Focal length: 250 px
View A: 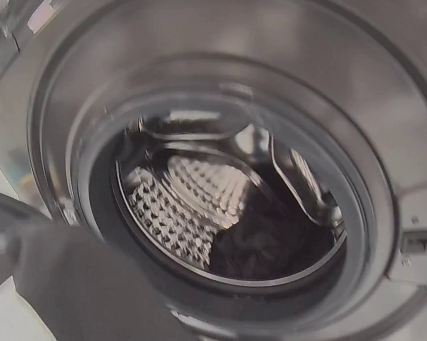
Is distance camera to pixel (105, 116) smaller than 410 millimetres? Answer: Yes
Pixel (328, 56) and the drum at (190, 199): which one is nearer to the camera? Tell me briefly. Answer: Pixel (328, 56), I think.
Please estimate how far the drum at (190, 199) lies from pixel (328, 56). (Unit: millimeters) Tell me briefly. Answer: Somewhere around 504 millimetres.
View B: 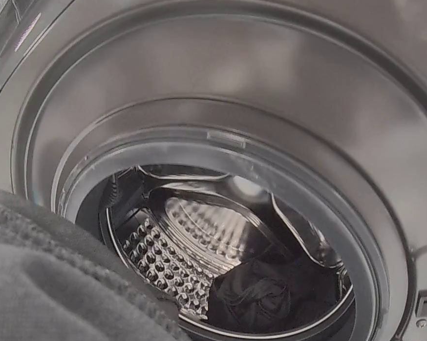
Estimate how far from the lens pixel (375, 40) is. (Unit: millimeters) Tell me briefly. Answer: It's about 98 millimetres away.
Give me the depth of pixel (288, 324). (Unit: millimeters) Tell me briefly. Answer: 340 millimetres or so.
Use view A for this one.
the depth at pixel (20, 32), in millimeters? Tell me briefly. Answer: 176 millimetres or so.
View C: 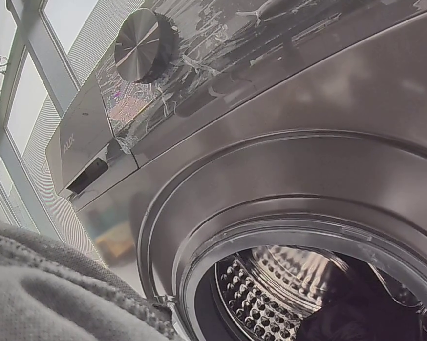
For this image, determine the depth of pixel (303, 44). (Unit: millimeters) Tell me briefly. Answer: 145 millimetres.
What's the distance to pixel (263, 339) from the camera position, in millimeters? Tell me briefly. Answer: It's 390 millimetres away.
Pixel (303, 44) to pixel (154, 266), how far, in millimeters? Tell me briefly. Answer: Somewhere around 292 millimetres.
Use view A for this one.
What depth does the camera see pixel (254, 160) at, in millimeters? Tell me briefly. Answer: Roughly 497 millimetres.
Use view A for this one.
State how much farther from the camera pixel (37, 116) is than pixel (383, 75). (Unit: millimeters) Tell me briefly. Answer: It's 100 millimetres deeper.
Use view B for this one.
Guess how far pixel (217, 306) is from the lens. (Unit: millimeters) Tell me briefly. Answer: Around 394 millimetres.
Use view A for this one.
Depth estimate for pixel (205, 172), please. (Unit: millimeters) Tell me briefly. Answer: That's 571 millimetres.
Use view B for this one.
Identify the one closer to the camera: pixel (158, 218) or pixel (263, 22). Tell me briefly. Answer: Pixel (263, 22), I think.
